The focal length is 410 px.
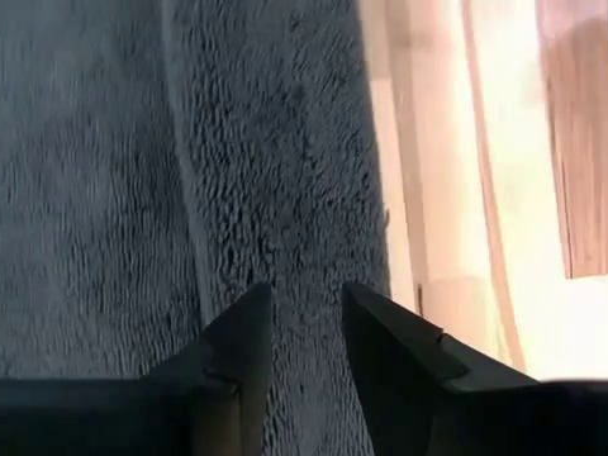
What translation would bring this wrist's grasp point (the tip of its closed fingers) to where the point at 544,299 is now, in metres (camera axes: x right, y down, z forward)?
(0.132, 0.020, 0.128)

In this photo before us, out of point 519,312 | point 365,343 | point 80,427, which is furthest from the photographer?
point 519,312

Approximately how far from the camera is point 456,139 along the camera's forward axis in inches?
9.16

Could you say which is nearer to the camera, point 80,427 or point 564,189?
point 80,427

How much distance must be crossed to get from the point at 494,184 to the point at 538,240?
0.135 feet

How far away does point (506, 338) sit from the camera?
230mm

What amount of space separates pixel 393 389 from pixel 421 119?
0.183 metres

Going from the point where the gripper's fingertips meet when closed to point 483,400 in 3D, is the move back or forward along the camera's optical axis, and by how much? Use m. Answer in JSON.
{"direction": "back", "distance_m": 0.058}

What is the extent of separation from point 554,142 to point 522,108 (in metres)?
0.028

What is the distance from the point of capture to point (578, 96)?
252 mm

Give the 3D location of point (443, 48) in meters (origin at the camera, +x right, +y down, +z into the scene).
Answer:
(0.078, -0.100, 0.235)

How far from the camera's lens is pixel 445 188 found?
22.9 centimetres

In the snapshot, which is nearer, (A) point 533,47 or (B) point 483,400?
(B) point 483,400

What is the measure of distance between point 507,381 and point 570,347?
8.59 inches

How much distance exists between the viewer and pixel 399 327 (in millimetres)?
79

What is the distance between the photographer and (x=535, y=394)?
0.043m

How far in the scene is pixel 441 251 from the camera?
22.5 centimetres

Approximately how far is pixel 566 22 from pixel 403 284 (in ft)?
0.616

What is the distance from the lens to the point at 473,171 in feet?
0.766

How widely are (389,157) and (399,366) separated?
164 millimetres

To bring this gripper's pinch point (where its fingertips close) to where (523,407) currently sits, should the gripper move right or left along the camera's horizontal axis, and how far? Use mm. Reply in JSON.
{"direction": "right", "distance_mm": 21}

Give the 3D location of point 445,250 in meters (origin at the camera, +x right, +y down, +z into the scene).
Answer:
(0.075, 0.012, 0.226)

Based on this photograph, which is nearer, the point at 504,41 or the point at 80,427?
the point at 80,427

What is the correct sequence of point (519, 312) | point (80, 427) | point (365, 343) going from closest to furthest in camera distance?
1. point (80, 427)
2. point (365, 343)
3. point (519, 312)

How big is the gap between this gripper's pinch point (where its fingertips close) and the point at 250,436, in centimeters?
4.5

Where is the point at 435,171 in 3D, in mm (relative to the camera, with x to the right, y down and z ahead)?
(71, -30, 228)

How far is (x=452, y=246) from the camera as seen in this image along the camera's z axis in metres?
0.227
